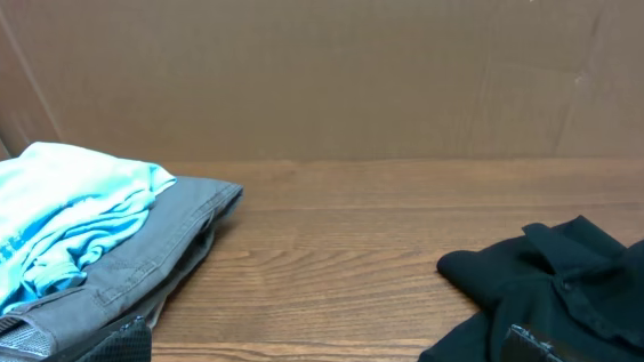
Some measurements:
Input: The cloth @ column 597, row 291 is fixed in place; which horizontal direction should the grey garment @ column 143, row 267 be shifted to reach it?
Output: right
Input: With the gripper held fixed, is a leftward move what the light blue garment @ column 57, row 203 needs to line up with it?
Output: No.
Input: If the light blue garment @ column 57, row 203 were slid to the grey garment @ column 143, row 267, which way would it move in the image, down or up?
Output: down
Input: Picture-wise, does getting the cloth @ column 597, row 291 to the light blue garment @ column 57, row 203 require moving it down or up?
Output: up
